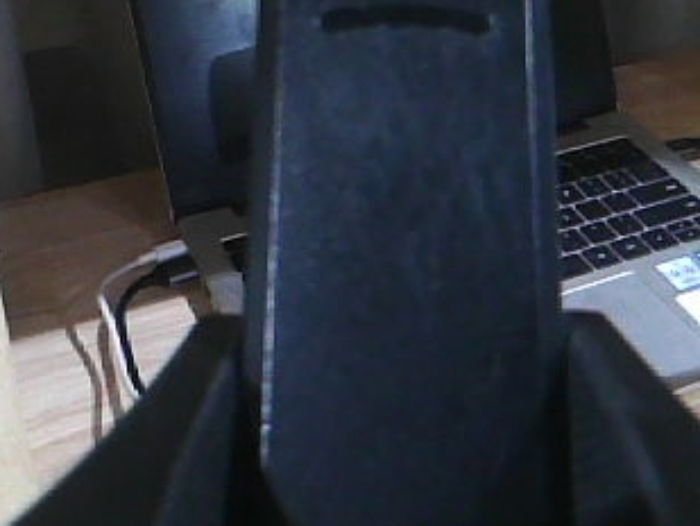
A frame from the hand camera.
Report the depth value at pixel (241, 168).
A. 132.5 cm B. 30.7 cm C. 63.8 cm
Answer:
C
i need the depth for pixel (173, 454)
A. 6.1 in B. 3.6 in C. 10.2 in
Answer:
B
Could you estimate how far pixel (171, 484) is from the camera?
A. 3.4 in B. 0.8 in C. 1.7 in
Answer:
A
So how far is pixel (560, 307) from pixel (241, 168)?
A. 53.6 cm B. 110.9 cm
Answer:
A
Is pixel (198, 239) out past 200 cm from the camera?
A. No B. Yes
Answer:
A
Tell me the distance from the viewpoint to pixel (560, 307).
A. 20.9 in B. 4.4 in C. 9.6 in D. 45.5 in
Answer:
B
